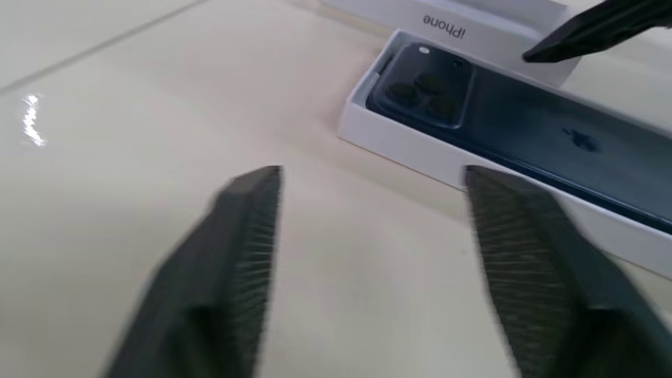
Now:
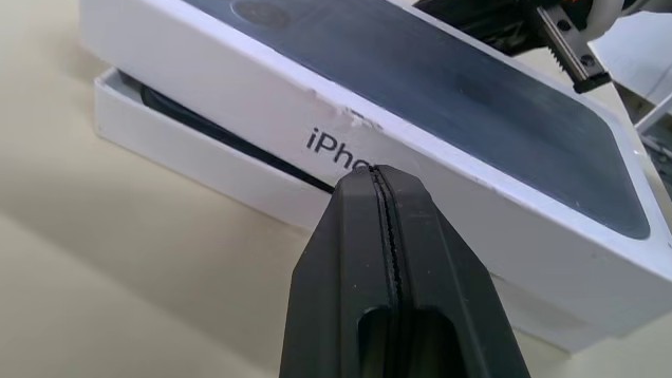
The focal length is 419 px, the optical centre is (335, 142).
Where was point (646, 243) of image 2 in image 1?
out of view
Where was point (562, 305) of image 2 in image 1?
out of view
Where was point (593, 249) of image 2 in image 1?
out of view
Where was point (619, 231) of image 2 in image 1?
out of view
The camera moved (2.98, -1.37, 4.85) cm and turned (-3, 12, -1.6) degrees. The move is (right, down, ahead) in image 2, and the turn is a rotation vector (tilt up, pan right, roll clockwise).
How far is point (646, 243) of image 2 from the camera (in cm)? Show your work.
Match in image 1: out of view, so can't triangulate
Depth by eye ≈ 11.0 cm
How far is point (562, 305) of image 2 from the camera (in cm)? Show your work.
Match in image 1: out of view, so can't triangulate
Depth by eye ≈ 11.7 cm
